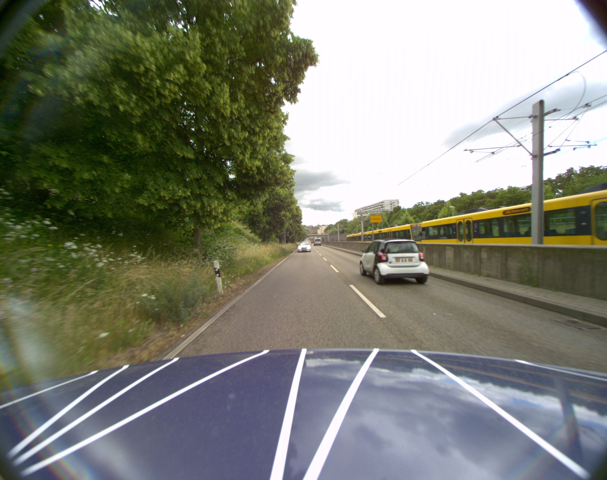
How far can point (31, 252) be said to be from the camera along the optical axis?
466 centimetres

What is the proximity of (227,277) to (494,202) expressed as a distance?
58757 millimetres

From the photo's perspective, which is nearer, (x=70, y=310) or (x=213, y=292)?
(x=70, y=310)

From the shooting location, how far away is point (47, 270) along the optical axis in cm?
386

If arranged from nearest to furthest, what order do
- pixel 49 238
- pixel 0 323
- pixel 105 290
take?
pixel 0 323 < pixel 105 290 < pixel 49 238

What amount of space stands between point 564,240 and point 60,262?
55.9ft

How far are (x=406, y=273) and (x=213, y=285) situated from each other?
5.58 meters

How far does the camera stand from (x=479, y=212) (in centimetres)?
1421

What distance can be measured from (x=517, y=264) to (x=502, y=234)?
9.14 metres

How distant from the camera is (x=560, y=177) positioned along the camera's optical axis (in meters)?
39.4

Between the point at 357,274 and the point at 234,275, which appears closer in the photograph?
the point at 234,275

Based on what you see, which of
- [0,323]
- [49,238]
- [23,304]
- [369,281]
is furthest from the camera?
[369,281]

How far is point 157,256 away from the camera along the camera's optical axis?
731 cm

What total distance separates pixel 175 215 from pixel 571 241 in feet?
52.8

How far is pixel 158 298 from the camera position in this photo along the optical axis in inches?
168

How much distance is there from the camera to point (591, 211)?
10282 mm

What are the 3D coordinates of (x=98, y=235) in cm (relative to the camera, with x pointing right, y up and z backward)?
(-665, 21, -687)

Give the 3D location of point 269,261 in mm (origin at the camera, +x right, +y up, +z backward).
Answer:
(-2503, -1393, -15373)

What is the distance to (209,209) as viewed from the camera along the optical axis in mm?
6506

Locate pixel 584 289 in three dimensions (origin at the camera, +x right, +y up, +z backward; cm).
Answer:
(587, -98, -447)

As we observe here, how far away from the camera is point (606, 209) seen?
975 cm

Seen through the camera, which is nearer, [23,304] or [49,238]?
[23,304]

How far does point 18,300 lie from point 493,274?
10.8 m
